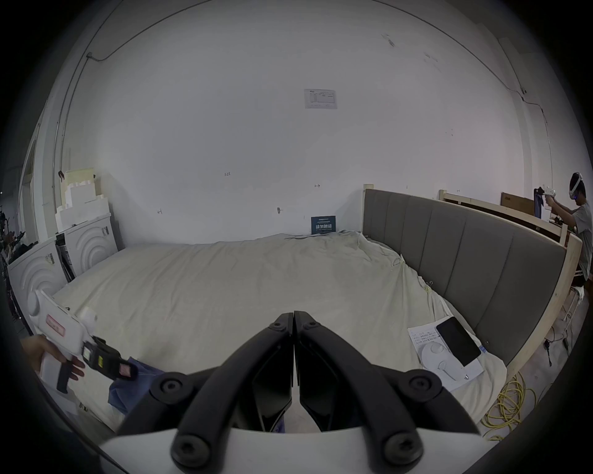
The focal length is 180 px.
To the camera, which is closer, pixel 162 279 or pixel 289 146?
pixel 162 279

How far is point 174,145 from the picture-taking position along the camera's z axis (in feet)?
3.238

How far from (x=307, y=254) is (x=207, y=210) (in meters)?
0.814

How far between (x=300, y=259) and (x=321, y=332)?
746 mm

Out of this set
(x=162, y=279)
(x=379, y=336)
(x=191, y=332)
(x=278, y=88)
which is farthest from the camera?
(x=278, y=88)

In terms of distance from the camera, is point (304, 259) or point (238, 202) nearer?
point (304, 259)

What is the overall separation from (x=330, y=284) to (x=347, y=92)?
4.235 ft

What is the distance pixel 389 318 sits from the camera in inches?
16.37

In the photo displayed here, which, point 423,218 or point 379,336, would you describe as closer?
point 379,336

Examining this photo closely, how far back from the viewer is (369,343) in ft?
1.158

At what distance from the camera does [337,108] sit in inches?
39.23

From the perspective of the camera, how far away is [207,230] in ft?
3.978

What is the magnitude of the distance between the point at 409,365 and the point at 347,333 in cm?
18.0

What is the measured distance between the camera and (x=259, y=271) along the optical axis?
73.2 cm

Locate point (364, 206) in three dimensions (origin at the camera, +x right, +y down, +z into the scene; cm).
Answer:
(45.4, -20.8, 111.2)

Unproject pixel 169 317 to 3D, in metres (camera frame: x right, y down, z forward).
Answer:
(-0.417, 0.263, 0.438)

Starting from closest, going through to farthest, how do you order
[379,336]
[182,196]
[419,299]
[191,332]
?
1. [379,336]
2. [191,332]
3. [419,299]
4. [182,196]

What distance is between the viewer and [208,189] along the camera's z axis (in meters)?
1.120

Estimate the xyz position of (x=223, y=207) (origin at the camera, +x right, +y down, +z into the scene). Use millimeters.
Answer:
(-520, -212, 1171)

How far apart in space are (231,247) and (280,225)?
0.380 meters

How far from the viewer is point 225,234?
1.232 m

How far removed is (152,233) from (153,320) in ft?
3.720

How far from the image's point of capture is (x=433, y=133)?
1.051 metres
